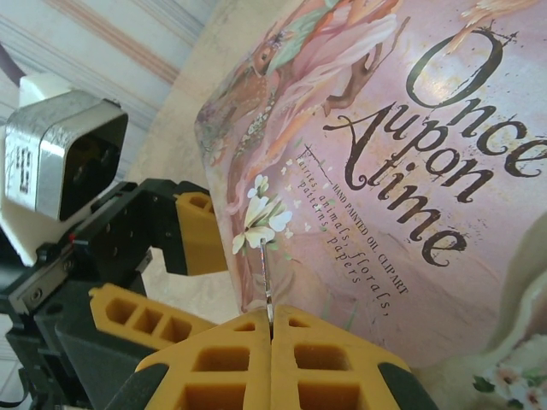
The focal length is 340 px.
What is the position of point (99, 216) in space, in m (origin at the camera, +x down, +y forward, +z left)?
(0.007, 0.174, 0.089)

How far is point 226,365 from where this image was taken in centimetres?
7.4

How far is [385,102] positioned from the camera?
0.376 ft

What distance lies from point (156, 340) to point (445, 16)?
0.491 feet

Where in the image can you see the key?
(266, 283)

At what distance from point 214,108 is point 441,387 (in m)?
0.186

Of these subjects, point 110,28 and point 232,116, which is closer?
point 232,116

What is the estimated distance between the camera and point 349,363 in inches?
2.61

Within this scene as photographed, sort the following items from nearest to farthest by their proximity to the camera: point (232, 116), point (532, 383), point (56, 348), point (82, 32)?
1. point (532, 383)
2. point (56, 348)
3. point (232, 116)
4. point (82, 32)

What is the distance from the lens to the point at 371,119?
117 millimetres

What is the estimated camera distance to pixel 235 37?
481 mm

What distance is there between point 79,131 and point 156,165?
407mm

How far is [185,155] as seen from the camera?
44.6 centimetres

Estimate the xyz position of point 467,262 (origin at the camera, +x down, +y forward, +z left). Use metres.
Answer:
(0.014, 0.077, -0.045)

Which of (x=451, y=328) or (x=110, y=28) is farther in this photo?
(x=110, y=28)

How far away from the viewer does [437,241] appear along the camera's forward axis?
0.084 m

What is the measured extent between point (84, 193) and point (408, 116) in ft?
0.422

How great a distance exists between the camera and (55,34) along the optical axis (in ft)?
1.812
